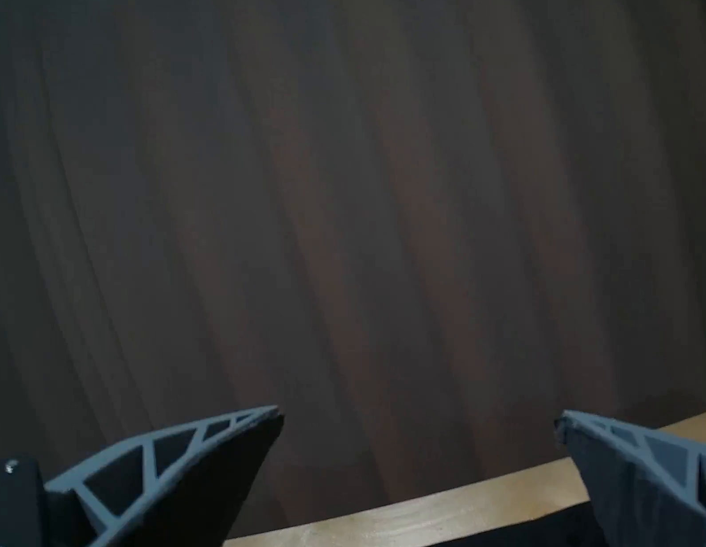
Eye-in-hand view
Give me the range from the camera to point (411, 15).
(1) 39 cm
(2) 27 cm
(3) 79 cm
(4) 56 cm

(3)

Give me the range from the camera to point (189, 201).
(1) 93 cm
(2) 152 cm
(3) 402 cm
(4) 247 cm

(1)

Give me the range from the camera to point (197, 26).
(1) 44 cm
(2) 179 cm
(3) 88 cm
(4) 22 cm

(3)

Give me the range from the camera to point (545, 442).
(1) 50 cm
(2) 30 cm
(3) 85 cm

(3)

